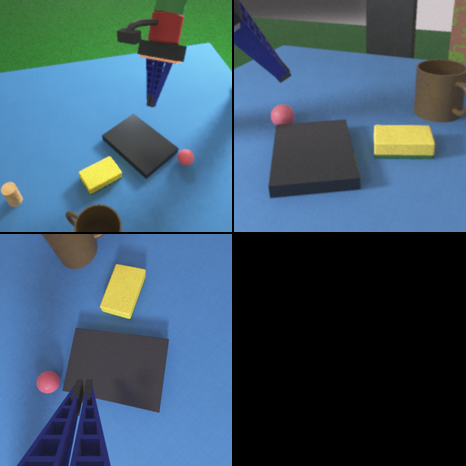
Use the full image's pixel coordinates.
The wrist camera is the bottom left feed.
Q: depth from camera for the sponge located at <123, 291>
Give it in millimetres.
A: Roughly 282 millimetres from the viewpoint.
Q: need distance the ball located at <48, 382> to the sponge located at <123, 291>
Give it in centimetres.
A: Just about 20.4 centimetres.
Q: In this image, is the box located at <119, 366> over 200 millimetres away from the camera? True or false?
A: True
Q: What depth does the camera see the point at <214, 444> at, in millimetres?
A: Somewhere near 247 millimetres.
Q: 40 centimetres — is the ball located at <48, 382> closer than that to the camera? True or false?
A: True
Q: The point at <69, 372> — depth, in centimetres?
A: I'd estimate 28.2 centimetres.
